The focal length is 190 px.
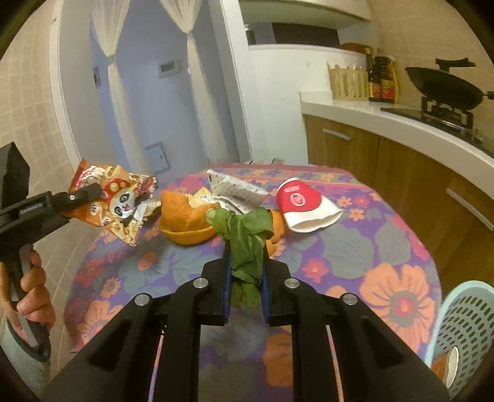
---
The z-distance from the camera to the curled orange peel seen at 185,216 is 234 millimetres.
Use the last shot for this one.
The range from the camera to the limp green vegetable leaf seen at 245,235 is 105 millimetres.
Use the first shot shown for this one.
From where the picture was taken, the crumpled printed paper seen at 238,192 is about 268 millimetres away.
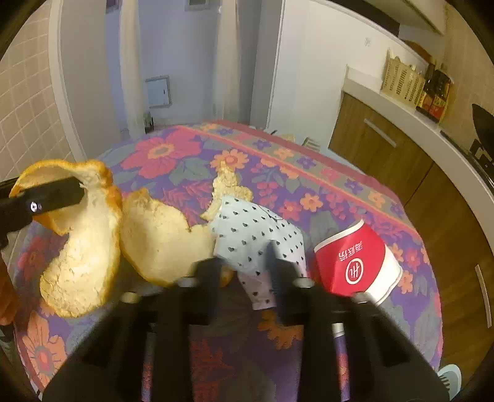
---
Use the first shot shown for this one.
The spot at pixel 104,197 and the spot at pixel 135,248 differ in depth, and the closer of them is the spot at pixel 104,197.
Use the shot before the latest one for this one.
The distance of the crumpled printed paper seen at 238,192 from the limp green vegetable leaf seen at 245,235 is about 167 millimetres.
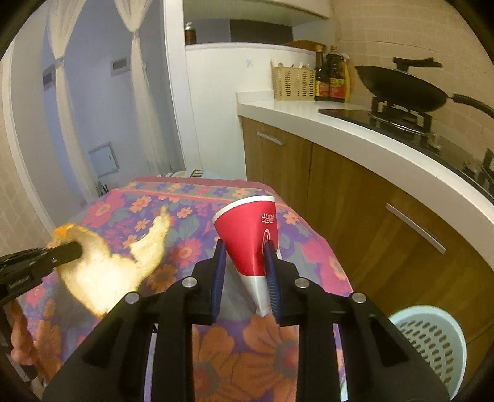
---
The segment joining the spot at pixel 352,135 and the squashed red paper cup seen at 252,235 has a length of 296 millimetres.
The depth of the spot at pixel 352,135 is 296 millimetres.
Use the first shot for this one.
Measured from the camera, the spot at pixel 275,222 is 231 millimetres away.
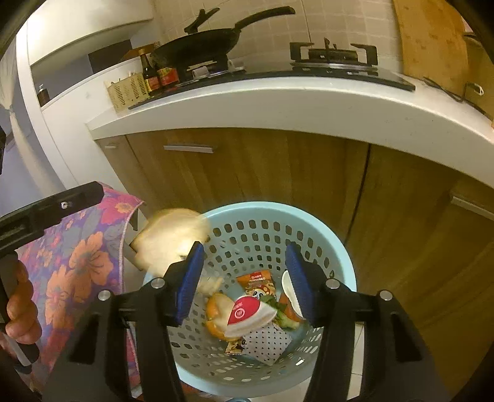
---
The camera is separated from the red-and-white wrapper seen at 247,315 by 293 millimetres.
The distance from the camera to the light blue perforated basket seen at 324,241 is 235 millimetres.
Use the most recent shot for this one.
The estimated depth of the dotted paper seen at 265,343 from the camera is 266 millimetres.
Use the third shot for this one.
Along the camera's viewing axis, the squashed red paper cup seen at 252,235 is 118 millimetres out.
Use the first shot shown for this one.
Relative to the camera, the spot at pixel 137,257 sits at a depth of 269 millimetres.
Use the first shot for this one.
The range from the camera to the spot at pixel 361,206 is 261 millimetres.
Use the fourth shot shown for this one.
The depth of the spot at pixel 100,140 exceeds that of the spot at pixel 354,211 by 372 millimetres.
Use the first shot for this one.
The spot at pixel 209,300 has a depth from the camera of 72 millimetres.
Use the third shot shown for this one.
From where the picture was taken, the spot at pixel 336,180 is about 397 millimetres away.
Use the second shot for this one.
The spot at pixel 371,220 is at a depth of 196 millimetres.
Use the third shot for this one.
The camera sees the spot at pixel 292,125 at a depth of 451 millimetres.
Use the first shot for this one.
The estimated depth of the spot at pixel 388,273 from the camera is 156 millimetres.
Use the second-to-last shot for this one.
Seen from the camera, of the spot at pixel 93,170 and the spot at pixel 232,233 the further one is the spot at pixel 93,170.
